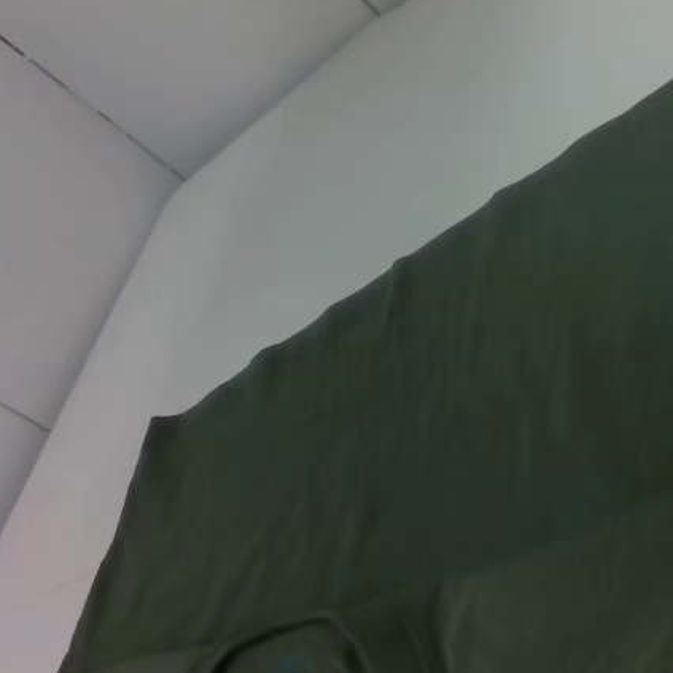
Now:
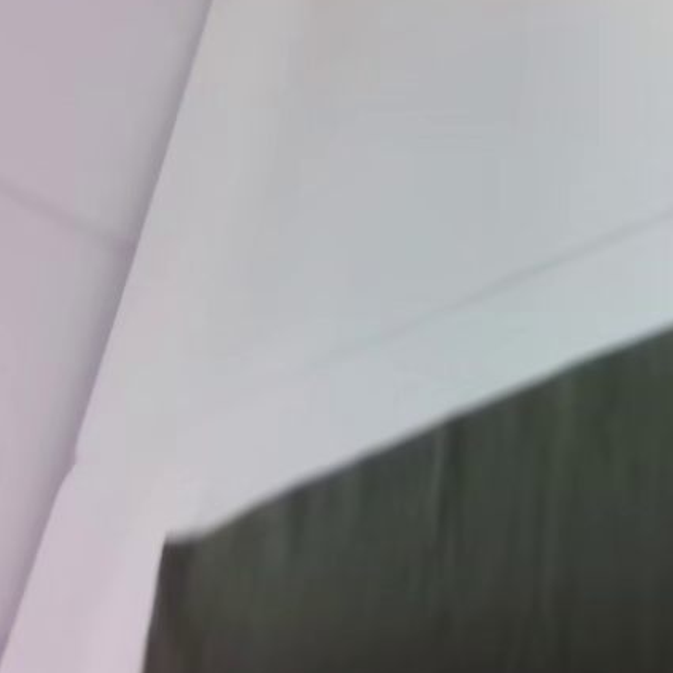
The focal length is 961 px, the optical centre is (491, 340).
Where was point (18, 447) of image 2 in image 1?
out of view
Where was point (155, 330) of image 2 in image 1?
[64, 486]
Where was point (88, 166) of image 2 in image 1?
[28, 330]
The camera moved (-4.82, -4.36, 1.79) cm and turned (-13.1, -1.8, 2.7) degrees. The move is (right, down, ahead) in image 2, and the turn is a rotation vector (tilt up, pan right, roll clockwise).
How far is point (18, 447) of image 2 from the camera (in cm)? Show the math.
Same point in image 1: out of view, so can't triangulate
Estimated depth: about 88.3 cm
